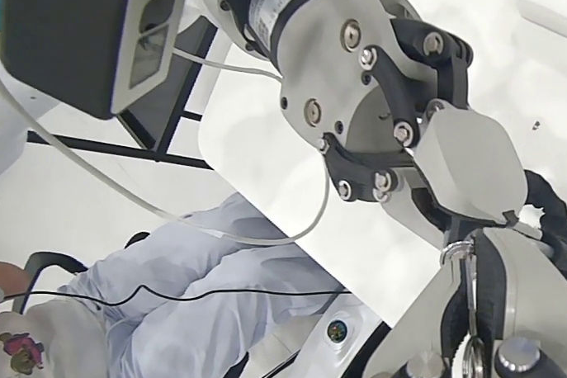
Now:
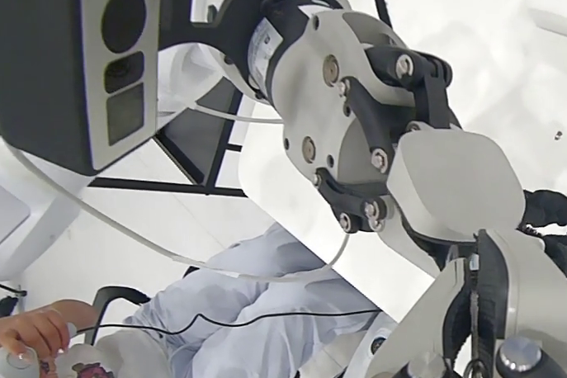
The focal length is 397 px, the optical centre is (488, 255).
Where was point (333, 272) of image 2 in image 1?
[296, 249]
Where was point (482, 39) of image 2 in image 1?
[467, 24]
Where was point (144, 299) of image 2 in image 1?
[81, 268]
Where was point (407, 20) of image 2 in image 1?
out of view
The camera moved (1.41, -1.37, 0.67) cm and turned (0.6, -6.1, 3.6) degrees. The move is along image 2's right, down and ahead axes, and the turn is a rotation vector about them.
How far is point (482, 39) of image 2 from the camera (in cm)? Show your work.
Same point in image 1: (467, 24)
Lens distortion: small
Corrected for the turn = (467, 24) rotated by (-0.6, 6.1, -3.6) degrees = (495, 30)
Shift in x = 495 - 482 = 13 px
Pixels from centre = 495 - 488 = 7 px
Depth = (focal length * move right - pixels from centre * move ahead) / shift = (397 * 1.41 - 7 * 0.67) / 13 = (559.77 - 4.69) / 13 = 555.08 / 13 = 42.7 cm
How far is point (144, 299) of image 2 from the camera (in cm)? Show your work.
Same point in image 1: (81, 268)
Lens distortion: too large to triangulate
Depth by eye ≈ 90.2 cm
